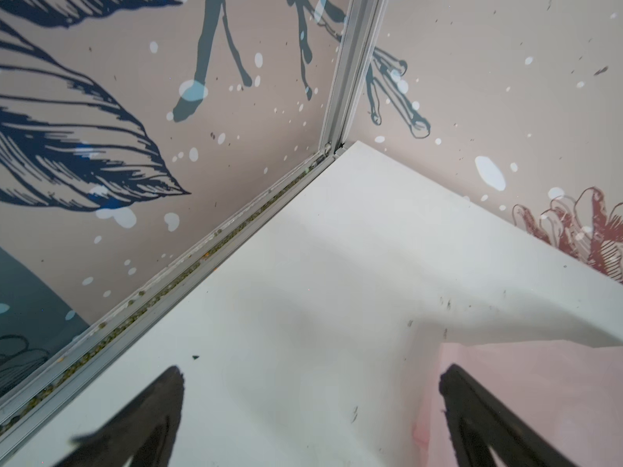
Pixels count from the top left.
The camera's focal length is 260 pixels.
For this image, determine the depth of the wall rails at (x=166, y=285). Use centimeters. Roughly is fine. 32 cm
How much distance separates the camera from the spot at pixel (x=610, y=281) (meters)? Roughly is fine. 0.39 m
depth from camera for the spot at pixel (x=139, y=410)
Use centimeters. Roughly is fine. 7 cm
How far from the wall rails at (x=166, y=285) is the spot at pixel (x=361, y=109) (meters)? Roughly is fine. 0.42 m
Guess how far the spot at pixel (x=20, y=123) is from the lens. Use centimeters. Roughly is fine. 15 cm
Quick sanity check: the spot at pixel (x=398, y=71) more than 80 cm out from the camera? No
